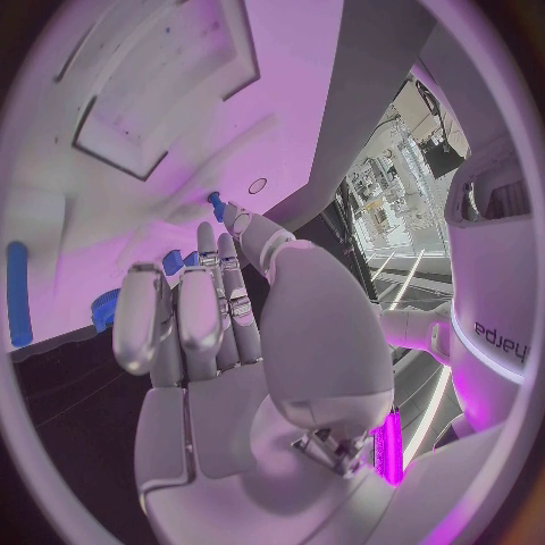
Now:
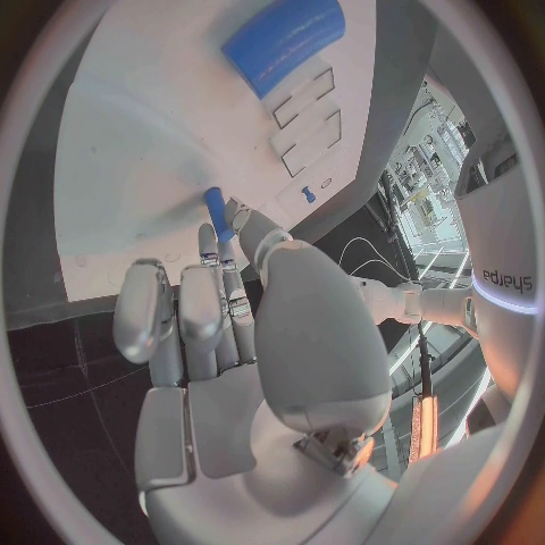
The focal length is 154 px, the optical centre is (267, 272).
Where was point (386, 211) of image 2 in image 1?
[343, 221]
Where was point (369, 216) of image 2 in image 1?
[324, 226]
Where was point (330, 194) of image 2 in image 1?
[272, 203]
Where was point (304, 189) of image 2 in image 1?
[215, 197]
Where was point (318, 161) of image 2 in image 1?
[233, 147]
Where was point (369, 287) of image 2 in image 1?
hidden
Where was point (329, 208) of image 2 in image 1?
[274, 219]
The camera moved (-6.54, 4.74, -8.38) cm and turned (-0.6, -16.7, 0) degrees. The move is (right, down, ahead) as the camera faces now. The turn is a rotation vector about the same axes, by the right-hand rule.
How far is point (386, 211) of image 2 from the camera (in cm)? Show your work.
Match in image 1: (343, 221)
Lens distortion: too large to triangulate
Estimated depth ≈ 62.4 cm
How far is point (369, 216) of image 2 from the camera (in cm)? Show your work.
Match in image 1: (324, 226)
Lens distortion: too large to triangulate
Estimated depth ≈ 64.6 cm
